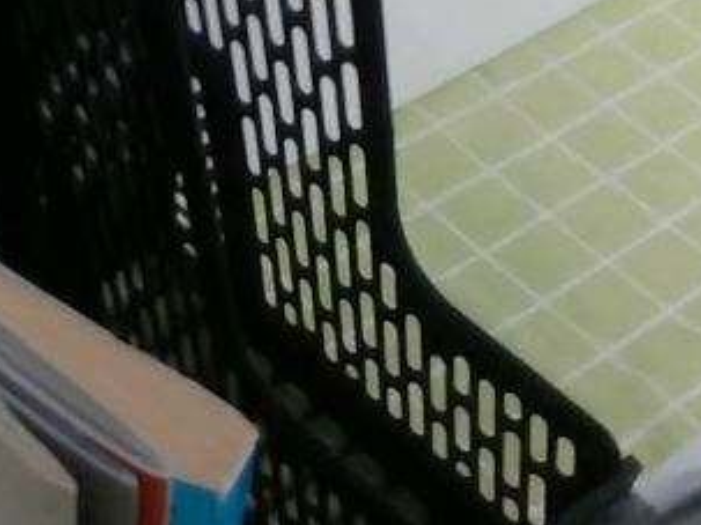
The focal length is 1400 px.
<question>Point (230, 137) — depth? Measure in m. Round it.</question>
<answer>I'd say 0.55m.</answer>
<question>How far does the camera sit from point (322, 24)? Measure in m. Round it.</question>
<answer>About 0.49m from the camera.</answer>
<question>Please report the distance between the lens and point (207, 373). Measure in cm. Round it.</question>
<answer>Point (207, 373) sits about 51cm away.</answer>
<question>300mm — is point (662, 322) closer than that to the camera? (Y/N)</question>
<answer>N.</answer>
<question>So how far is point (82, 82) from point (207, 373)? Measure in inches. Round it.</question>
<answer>Around 5in, point to point.</answer>
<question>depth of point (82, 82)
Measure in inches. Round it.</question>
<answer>18in.</answer>
